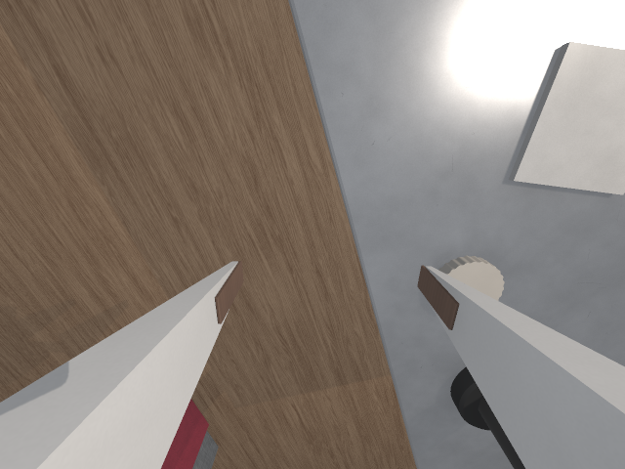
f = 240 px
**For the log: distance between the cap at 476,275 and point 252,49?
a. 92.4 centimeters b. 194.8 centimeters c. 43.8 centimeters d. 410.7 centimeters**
a

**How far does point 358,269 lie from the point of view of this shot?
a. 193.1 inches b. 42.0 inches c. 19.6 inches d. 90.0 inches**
b

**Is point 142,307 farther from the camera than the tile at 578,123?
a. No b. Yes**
b

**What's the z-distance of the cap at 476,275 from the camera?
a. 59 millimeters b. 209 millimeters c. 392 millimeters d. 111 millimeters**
b

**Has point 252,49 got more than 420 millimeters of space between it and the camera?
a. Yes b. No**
a

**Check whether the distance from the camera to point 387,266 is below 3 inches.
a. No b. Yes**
a

